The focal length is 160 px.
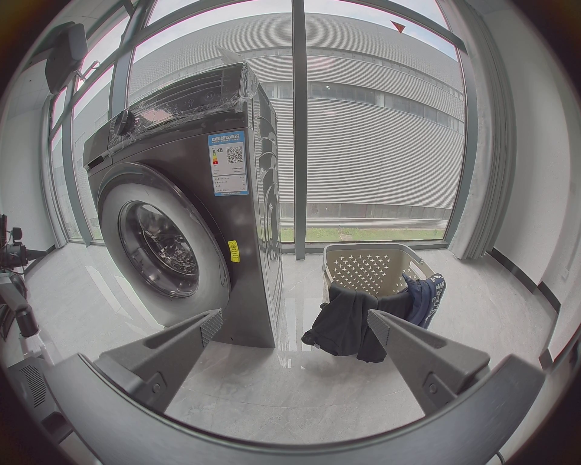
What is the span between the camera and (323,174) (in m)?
1.003

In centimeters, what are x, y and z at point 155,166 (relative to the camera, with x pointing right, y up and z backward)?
(-27.7, 13.6, -24.5)

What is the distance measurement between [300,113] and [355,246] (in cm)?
72.0

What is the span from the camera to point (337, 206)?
3.617 ft

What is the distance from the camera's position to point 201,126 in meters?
0.214

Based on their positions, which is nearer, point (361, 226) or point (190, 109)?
point (190, 109)

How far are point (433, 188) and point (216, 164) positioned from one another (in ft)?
5.050

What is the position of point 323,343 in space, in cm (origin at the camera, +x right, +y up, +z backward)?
(10.2, -34.3, -42.2)

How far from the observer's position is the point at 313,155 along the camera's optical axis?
94.9 centimetres

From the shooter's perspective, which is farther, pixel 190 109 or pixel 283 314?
pixel 283 314

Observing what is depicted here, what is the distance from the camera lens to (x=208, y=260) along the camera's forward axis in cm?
30.0

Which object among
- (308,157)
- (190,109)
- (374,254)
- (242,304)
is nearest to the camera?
(190,109)

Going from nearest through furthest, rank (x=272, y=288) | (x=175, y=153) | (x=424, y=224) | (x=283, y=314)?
1. (x=175, y=153)
2. (x=272, y=288)
3. (x=283, y=314)
4. (x=424, y=224)

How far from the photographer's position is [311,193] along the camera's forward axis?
1065 millimetres

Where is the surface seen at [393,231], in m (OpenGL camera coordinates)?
(0.863, 0.011, -1.181)

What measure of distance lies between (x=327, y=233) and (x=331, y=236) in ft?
0.127

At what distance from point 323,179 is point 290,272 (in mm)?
646

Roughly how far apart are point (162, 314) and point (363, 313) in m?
0.748

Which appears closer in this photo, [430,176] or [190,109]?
[190,109]

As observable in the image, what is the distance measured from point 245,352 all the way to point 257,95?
2.633 ft

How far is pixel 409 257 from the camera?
1.779 ft

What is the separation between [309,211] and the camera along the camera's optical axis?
3.682ft

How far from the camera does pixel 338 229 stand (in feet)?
3.878
